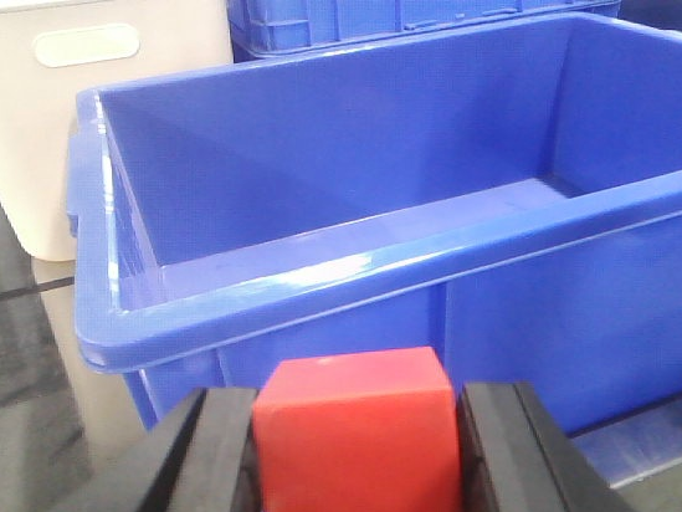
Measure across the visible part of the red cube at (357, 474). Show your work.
Physical size ≈ 3.4 cm
Edges: (260, 483), (459, 465)
Apparent size = √((459 − 260)² + (483 − 465)²) = 200 px
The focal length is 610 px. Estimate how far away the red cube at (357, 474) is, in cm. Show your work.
Depth = focal length × physical size ÷ apparent size = 610 × 3.4 ÷ 200 = 10.4 cm
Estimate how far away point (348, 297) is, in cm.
24.1
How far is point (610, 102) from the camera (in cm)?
57.7
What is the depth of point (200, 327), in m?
0.222
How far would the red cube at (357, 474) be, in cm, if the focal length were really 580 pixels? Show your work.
Depth = focal length × physical size ÷ apparent size = 580 × 3.4 ÷ 200 = 9.9 cm
